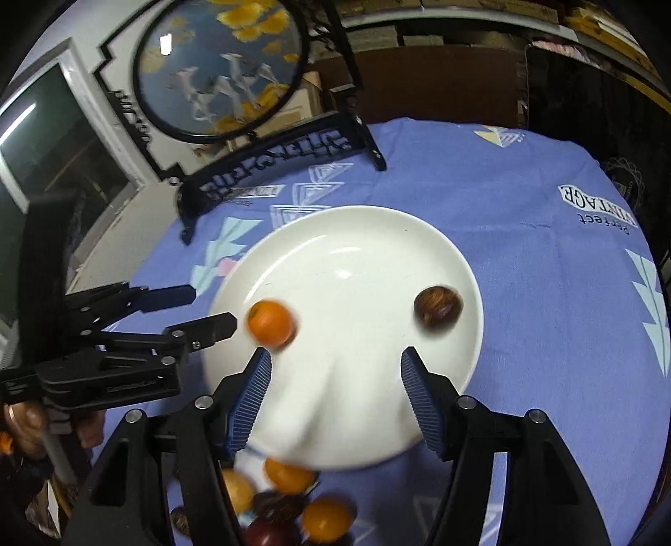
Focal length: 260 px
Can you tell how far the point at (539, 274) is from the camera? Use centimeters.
19.8 centimeters
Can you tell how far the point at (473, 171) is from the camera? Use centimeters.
31.3 centimeters
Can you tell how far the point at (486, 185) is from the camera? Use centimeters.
28.8 centimeters
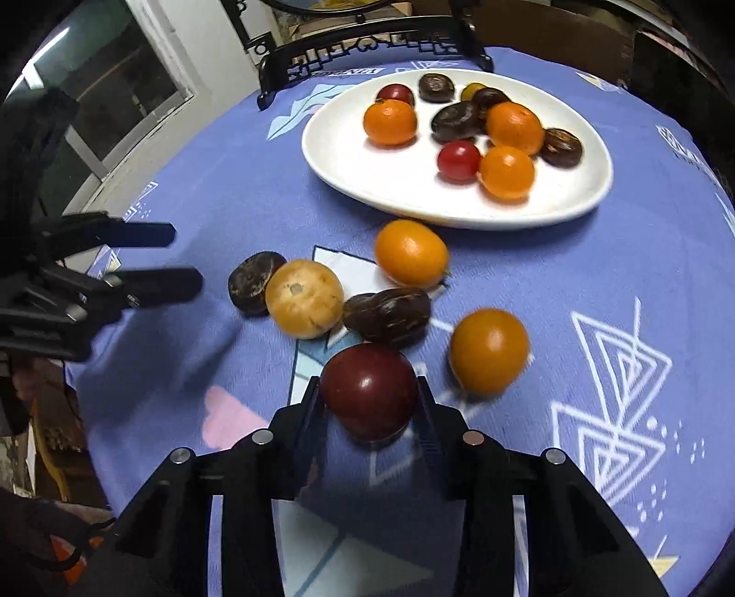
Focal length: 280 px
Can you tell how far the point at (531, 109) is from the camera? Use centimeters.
19.5 centimeters
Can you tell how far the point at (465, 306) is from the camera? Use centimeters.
14.5 centimeters
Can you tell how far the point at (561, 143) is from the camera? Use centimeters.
15.1 centimeters
